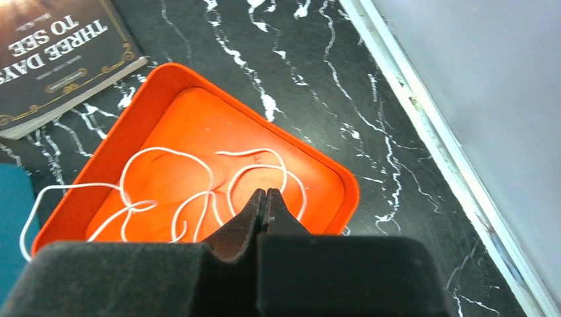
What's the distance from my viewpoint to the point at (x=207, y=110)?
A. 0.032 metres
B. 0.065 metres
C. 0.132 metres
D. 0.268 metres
D.

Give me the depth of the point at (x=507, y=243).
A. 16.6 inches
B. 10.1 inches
B.

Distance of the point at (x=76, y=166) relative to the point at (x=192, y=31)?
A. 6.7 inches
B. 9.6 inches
A.

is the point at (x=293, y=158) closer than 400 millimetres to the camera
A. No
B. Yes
B.

